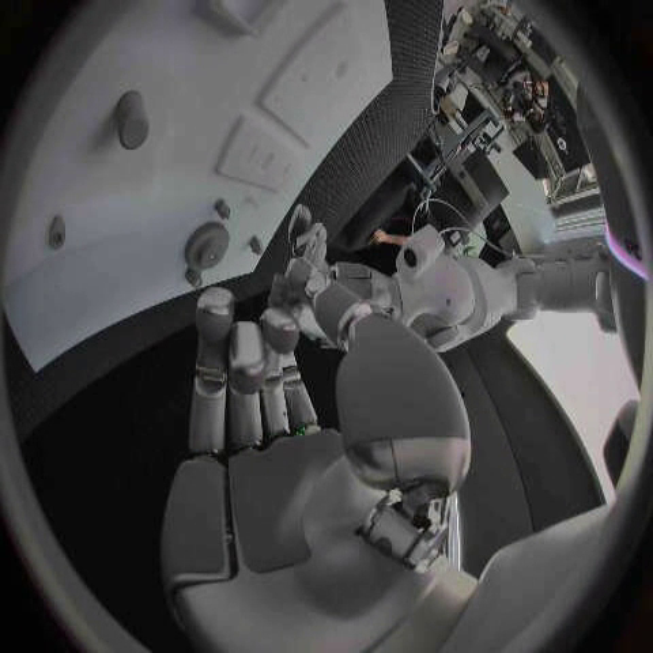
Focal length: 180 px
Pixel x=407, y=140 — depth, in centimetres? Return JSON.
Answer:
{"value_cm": 37.7}
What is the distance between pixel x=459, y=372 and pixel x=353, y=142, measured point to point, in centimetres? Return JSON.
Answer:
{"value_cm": 288.5}
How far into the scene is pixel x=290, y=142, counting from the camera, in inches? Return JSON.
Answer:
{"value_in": 6.7}
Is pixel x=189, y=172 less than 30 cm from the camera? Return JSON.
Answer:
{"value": true}
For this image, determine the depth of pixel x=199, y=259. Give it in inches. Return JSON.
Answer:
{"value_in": 7.5}
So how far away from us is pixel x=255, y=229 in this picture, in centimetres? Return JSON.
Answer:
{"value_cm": 26.4}
